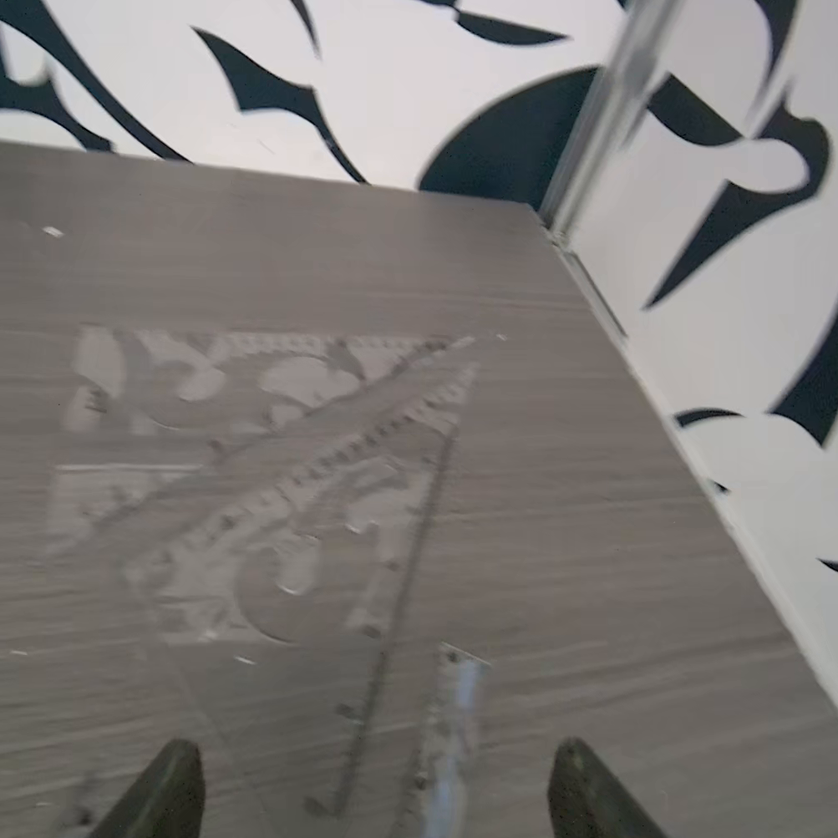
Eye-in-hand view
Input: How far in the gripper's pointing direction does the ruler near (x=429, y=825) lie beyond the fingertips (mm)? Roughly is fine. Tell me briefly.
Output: Something like 62mm.
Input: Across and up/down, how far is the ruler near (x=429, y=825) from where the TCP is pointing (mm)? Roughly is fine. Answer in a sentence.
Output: Translate 11mm to the right and 117mm down.
